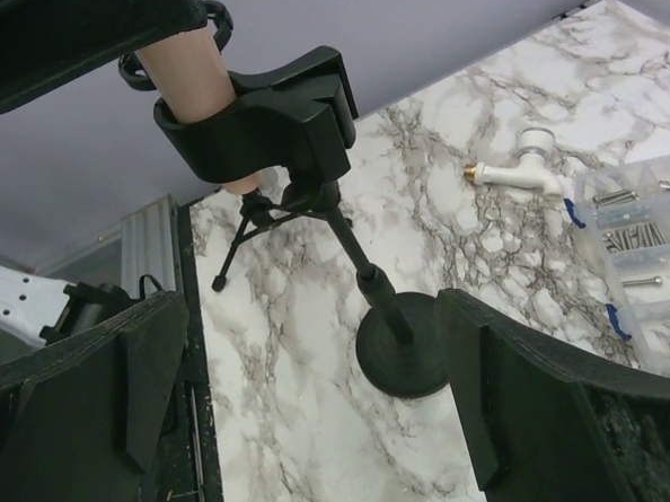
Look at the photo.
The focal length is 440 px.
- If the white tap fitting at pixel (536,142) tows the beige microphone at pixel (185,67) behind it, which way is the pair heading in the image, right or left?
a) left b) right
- b
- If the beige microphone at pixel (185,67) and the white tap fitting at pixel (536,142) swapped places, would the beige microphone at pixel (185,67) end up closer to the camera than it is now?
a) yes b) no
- b
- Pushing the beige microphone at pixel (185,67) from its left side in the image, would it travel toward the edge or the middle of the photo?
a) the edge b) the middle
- b
